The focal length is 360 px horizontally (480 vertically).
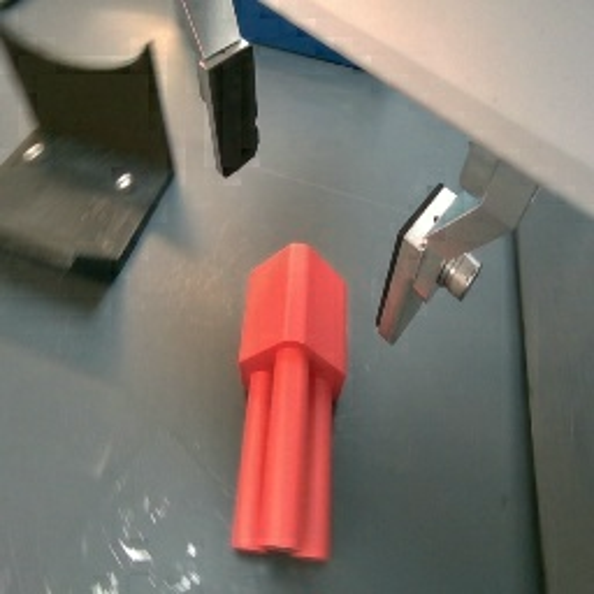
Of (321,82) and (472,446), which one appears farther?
(321,82)

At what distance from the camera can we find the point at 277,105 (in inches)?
12.82

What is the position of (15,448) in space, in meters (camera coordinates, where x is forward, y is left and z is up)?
(0.179, 0.138, -0.057)

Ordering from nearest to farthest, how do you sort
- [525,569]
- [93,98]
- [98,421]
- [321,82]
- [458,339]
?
[525,569] → [98,421] → [458,339] → [93,98] → [321,82]

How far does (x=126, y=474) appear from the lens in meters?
0.18

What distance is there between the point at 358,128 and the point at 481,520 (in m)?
0.24

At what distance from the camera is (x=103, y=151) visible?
273 millimetres

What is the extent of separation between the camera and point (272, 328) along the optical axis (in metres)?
0.17

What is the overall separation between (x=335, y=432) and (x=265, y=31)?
31.3 centimetres

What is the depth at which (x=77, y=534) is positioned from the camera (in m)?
0.16

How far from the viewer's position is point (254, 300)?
184mm

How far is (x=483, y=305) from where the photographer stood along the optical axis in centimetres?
23.1

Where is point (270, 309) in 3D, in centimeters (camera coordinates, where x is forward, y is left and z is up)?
(17.2, 0.9, -0.5)

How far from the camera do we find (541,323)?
20.8cm

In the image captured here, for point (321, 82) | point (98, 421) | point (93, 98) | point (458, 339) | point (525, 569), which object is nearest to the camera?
point (525, 569)

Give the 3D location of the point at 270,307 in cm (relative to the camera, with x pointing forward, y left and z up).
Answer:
(17.2, 0.9, -0.4)

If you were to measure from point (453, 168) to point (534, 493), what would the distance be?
0.629 ft

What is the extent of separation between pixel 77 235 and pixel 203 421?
131mm

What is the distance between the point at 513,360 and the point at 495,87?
18.9 centimetres

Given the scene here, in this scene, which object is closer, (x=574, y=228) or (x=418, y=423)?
(x=418, y=423)

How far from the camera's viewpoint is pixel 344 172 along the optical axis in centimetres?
28.6

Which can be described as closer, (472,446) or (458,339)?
(472,446)

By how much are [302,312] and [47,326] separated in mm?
157
